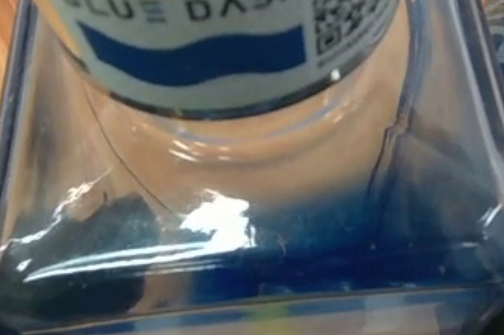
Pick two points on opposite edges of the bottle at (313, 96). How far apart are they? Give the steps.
Real size ≈ 6.6 cm
Edge pixels: (4, 110), (500, 89)
Apparent size = √((500 − 4)² + (110 − 89)²) = 496 px
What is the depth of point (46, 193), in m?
0.077
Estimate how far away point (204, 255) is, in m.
0.073
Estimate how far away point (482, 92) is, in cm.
8.5
